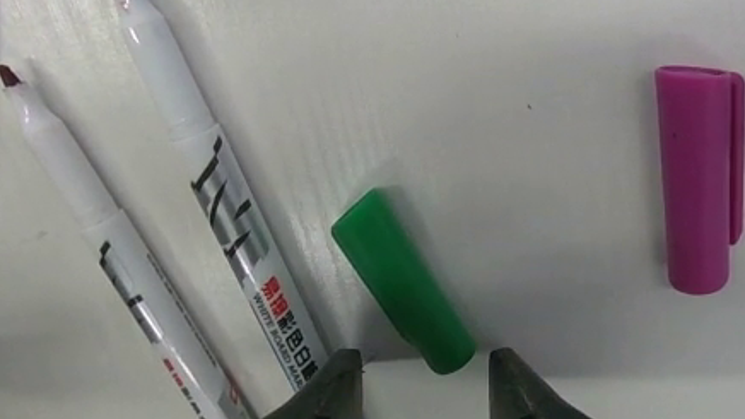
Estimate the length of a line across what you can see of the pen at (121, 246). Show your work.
True span ≈ 1.0 cm
Endpoints: (97, 262), (139, 235)
Apparent span = √((139 - 97)² + (262 - 235)²) = 50 px
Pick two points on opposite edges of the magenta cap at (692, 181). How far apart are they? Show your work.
True span ≈ 1.4 cm
Endpoints: (663, 181), (742, 181)
Apparent span = 742 - 663 = 79 px
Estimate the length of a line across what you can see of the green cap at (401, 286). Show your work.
True span ≈ 1.2 cm
Endpoints: (377, 301), (427, 272)
Apparent span = √((427 - 377)² + (301 - 272)²) = 58 px
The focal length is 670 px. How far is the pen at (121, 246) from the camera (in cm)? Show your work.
Distance from the camera = focal length · true span / apparent span = 670 · 1.0 / 50 = 13.4 cm
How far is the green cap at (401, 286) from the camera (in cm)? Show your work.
Distance from the camera = focal length · true span / apparent span = 670 · 1.2 / 58 = 13.9 cm
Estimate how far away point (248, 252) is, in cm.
13.3
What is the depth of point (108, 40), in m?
0.12
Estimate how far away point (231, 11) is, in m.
0.12
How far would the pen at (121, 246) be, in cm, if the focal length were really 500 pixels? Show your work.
Distance from the camera = focal length · true span / apparent span = 500 · 1.0 / 50 = 10.0 cm
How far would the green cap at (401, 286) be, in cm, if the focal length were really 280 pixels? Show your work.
Distance from the camera = focal length · true span / apparent span = 280 · 1.2 / 58 = 5.8 cm
